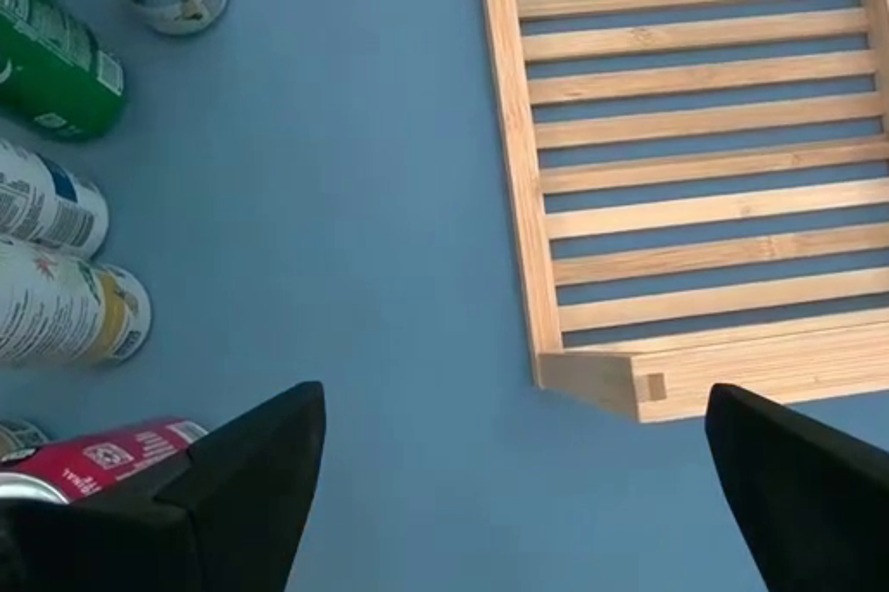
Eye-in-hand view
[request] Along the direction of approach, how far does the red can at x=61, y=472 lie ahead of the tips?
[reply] 6.6 centimeters or so.
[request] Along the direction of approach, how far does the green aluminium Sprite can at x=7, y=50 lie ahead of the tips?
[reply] 16.3 centimeters or so.
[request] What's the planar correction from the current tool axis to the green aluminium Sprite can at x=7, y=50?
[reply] Shift 20.7 centimeters left and 7.7 centimeters up.
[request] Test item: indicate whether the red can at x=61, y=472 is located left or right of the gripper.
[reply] Looks like left.
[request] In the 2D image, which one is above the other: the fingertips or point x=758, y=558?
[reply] The fingertips appear above point x=758, y=558 in the 2D image.
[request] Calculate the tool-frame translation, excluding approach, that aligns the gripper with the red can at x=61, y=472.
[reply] Move the gripper 15.4 centimeters left and 6.4 centimeters down.
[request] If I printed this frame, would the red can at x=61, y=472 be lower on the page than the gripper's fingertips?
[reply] Yes.
